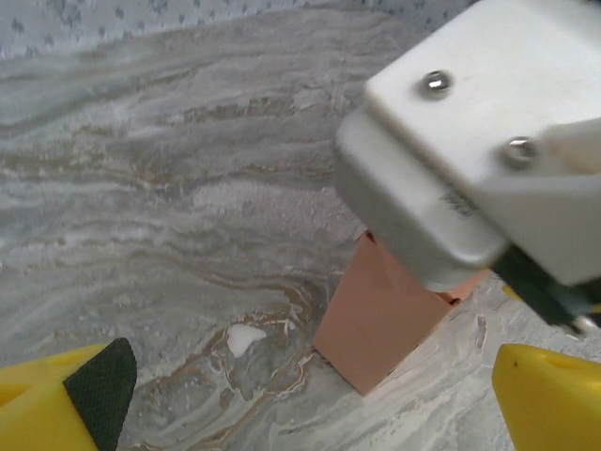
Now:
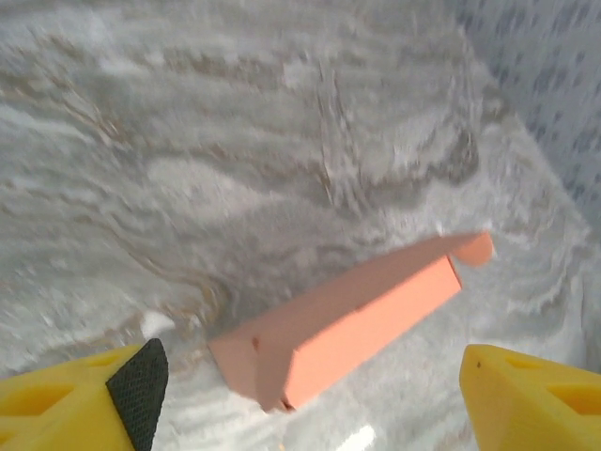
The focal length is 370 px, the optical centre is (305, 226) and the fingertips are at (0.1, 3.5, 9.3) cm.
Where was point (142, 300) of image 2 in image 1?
[221, 316]
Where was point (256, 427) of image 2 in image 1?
[416, 438]
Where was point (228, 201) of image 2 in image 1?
[282, 205]
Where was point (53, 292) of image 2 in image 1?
[120, 330]
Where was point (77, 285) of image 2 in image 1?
[145, 317]
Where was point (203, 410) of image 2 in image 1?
[336, 427]
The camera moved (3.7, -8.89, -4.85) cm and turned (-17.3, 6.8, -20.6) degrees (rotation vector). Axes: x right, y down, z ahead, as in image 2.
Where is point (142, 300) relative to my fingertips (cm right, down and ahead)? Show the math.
Match in image 1: (221, 316)
Lens distortion: small
Corrected for the turn = (221, 316) rotated by (17.3, -6.8, 20.6) degrees = (168, 162)
Shift in y = 162 − 300 = -138 px
Pixels from centre = 162 − 226 = -64 px
Depth = (focal length × move down − pixels from centre × move ahead) ÷ shift = (370 × (-8.89) − (-64) × (-4.85)) ÷ (-138) = (-3289.3 − 310.4) ÷ (-138) = -3599.7 ÷ (-138) = 26.1 cm
Right of the camera = (x − centre x) × depth ÷ focal length = (142 − 305) × 26.1 ÷ 370 = -11.5 cm
Down from the camera = (y − centre y) × depth ÷ focal length = (300 − 226) × 26.1 ÷ 370 = 5.2 cm
From the fingertips = (right, down, depth) − fingertips = (-11.5, 5.2, 26.1) − (0.1, 3.5, 9.3) = (-11.6, 1.7, 16.8) cm
Would closing now pinch that exact spot? no
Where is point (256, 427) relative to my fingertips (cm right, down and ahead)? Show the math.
Match in image 1: (416, 438)
Lens distortion: small
Corrected for the turn = (416, 438) rotated by (17.3, -6.8, 20.6) degrees = (308, 322)
Shift in y = 322 − 427 = -105 px
Pixels from centre = 322 − 226 = 96 px
Depth = (focal length × move down − pixels from centre × move ahead) ÷ shift = (370 × (-8.89) − 96 × (-4.85)) ÷ (-105) = (-3289.3 − (-465.6)) ÷ (-105) = -2823.7 ÷ (-105) = 26.9 cm
Right of the camera ≈ -3.5 cm
Down from the camera ≈ 14.8 cm
From the fingertips = (right, down, depth) − fingertips = (-3.5, 14.8, 26.9) − (0.1, 3.5, 9.3) = (-3.6, 11.3, 17.6) cm
Would closing now pinch that exact spot? no
